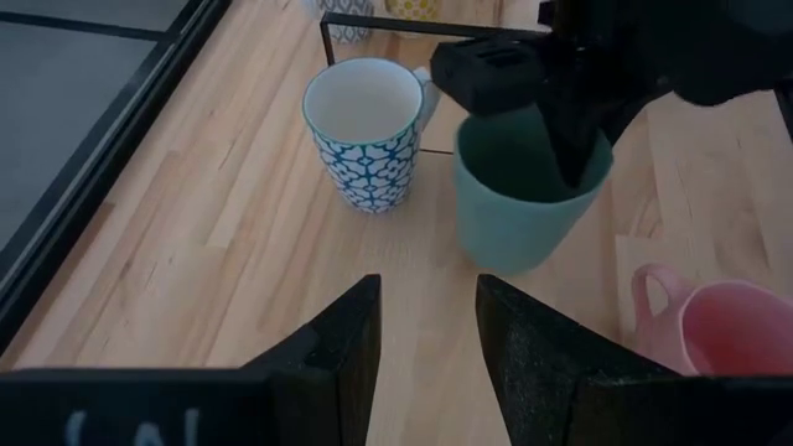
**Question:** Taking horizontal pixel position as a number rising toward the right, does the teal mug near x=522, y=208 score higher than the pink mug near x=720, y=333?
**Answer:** no

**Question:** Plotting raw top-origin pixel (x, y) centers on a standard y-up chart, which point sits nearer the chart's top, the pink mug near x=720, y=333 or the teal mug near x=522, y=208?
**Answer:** the pink mug

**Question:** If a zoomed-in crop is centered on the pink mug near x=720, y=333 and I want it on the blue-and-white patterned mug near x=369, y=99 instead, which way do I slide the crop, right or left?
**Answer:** left

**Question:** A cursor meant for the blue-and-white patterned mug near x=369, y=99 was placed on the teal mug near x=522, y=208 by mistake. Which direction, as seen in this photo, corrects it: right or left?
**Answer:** left

